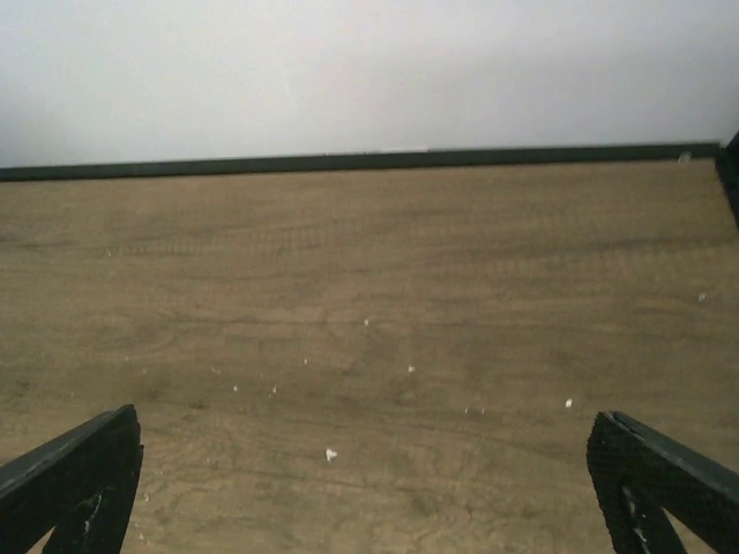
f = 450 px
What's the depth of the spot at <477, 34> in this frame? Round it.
36 cm
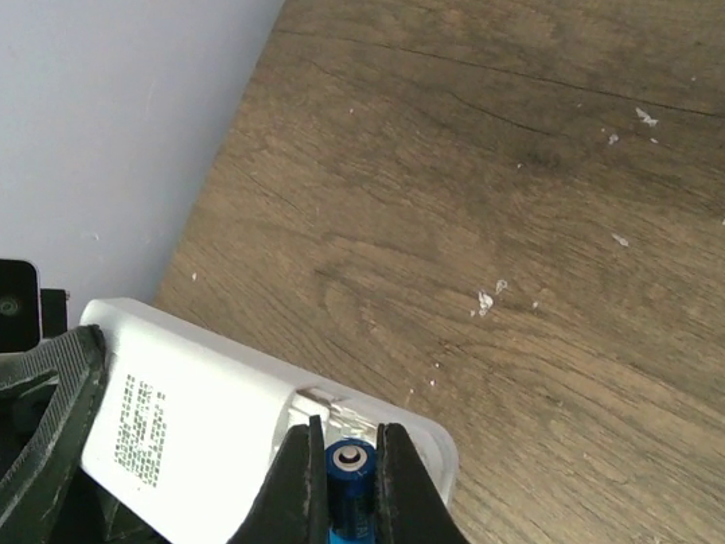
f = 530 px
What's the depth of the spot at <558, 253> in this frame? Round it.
31 cm
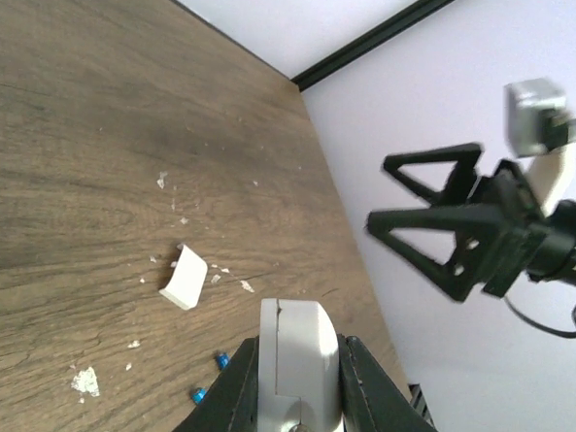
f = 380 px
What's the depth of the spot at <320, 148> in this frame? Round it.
84 cm
